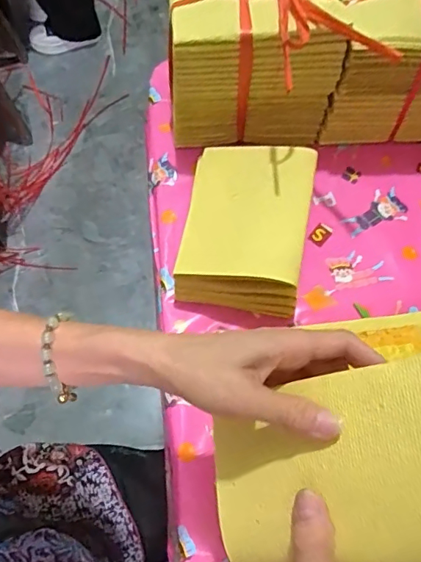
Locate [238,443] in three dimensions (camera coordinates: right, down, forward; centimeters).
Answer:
(1.9, 11.0, 32.0)

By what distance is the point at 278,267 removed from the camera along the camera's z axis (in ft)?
1.482

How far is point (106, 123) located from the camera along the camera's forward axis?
5.169 ft

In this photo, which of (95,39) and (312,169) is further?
(95,39)

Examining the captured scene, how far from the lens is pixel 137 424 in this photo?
1.170 metres

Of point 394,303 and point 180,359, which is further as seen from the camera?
point 394,303

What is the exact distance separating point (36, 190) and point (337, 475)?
1.363 metres

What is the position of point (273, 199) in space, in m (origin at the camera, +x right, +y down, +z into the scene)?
(0.061, -0.077, 0.493)

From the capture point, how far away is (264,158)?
20.42 inches

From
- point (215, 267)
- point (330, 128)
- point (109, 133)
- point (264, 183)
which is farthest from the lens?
point (109, 133)

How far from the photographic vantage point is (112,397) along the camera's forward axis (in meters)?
1.176

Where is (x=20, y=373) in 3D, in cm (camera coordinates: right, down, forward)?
(-13.2, 6.5, 33.1)

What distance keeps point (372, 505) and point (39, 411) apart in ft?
3.593

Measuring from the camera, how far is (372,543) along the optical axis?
25.7cm

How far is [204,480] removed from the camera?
0.418m

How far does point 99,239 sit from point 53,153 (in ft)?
1.063

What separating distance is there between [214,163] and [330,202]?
13.7 cm

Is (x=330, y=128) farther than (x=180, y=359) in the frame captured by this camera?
Yes

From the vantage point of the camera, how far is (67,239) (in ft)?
4.572

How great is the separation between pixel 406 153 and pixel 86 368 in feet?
1.521

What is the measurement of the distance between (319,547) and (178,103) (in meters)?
0.438

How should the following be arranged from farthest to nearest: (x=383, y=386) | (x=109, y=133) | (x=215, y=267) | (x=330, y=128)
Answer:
1. (x=109, y=133)
2. (x=330, y=128)
3. (x=215, y=267)
4. (x=383, y=386)

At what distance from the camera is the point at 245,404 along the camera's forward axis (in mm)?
271
